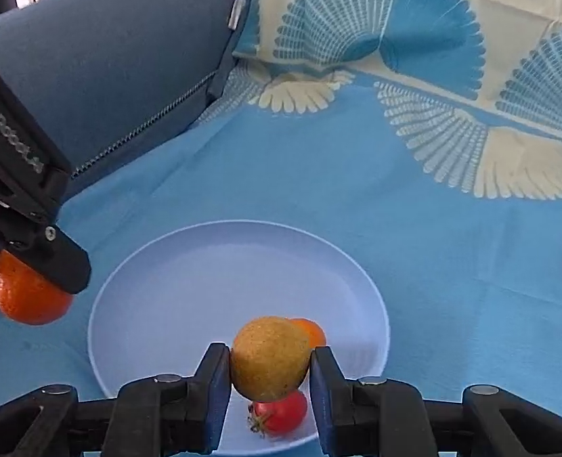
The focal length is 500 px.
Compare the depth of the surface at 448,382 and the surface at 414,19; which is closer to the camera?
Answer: surface at 448,382
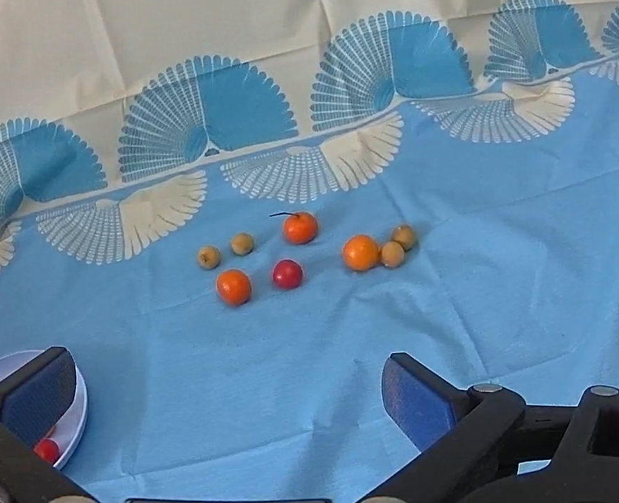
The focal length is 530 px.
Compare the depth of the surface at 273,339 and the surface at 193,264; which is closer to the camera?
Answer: surface at 273,339
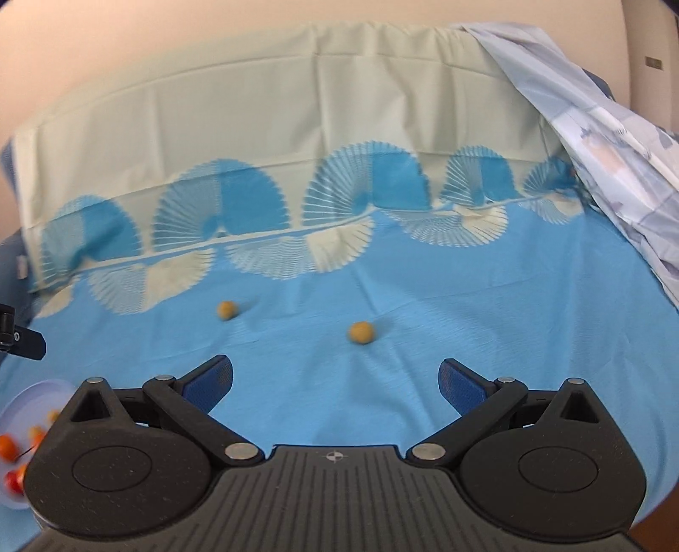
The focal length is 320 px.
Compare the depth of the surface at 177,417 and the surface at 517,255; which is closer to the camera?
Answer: surface at 177,417
